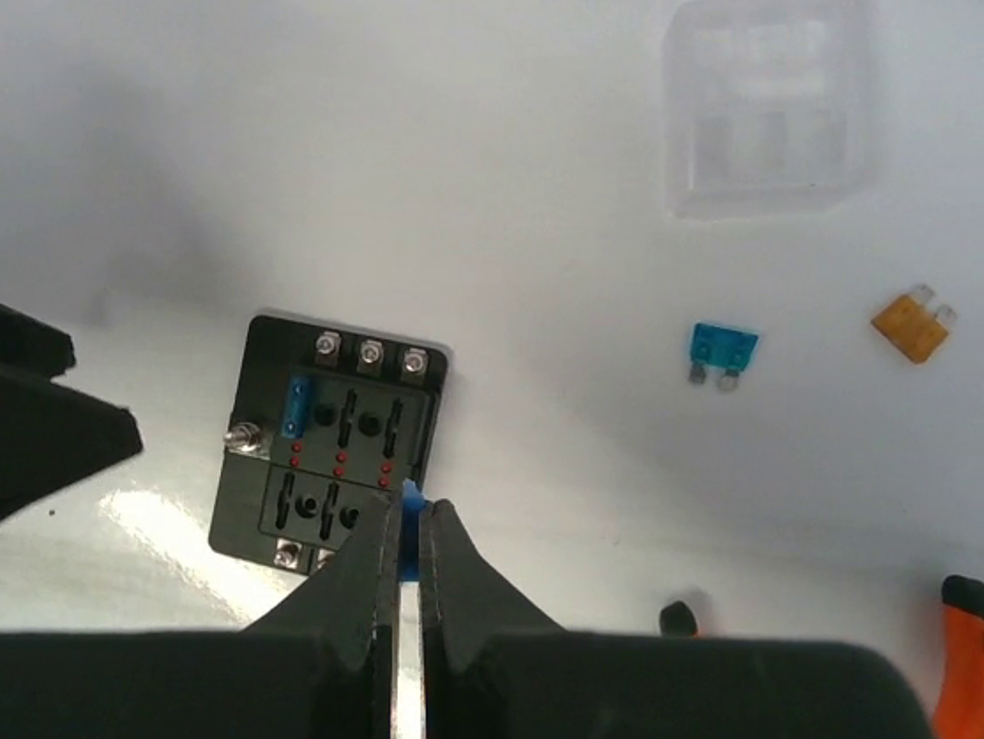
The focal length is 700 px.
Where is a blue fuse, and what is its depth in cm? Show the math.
Location: (723, 349)
Edge pixels: (691, 352), (750, 363)
Apparent size = √((750 − 691)² + (363 − 352)²) = 60 px
True size ≈ 1.8 cm
Distance = focal length × true size / apparent size = 700 × 1.8 / 60 = 21.0 cm
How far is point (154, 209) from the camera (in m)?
0.249
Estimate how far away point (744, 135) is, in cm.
21.7
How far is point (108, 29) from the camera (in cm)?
25.0
